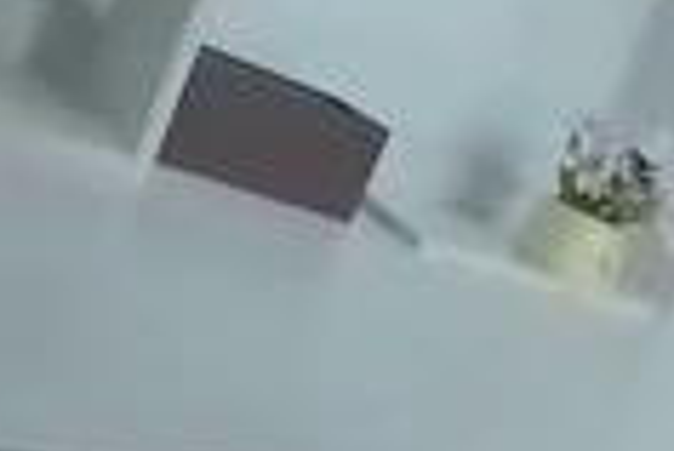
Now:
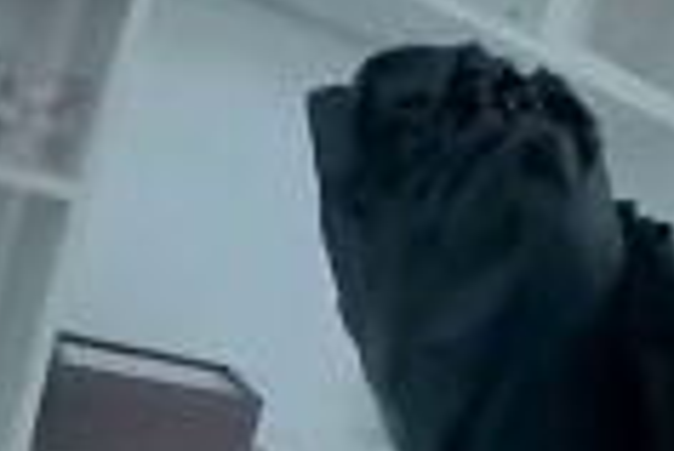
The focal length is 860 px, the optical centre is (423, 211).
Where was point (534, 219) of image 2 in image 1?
moved
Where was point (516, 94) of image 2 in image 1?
moved
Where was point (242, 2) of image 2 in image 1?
out of view
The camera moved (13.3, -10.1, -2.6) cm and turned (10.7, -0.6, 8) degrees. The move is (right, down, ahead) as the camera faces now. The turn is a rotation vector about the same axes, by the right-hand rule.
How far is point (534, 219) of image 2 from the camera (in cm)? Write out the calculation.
Match in image 1: it moved, so can't triangulate
Depth by eye ~ 20.2 cm
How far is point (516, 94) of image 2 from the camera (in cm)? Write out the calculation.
Match in image 1: it moved, so can't triangulate
Depth by eye ~ 21.8 cm
